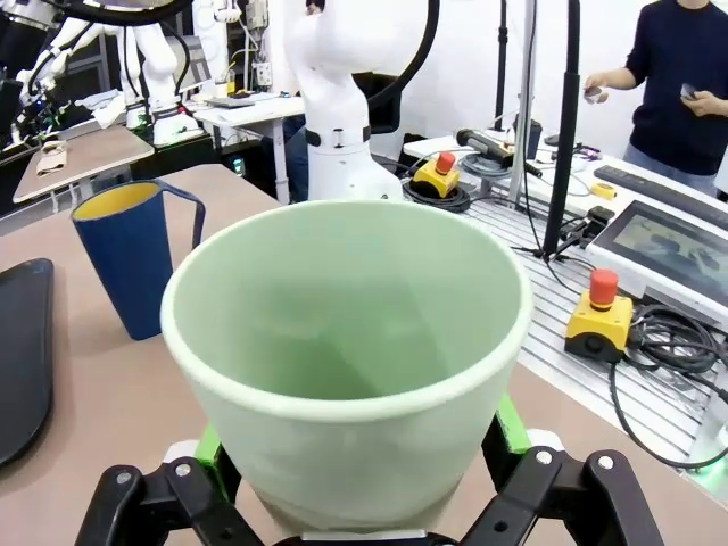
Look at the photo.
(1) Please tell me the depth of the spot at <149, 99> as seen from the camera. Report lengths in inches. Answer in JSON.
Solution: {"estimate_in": 54.9}
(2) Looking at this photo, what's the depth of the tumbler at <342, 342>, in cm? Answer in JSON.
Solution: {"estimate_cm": 14.8}
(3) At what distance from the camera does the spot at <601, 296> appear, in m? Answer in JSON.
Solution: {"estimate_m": 0.445}
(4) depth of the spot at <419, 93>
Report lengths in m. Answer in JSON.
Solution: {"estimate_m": 2.824}
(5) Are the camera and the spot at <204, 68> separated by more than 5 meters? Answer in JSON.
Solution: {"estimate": false}
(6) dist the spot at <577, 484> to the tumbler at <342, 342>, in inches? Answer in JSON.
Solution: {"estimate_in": 3.6}
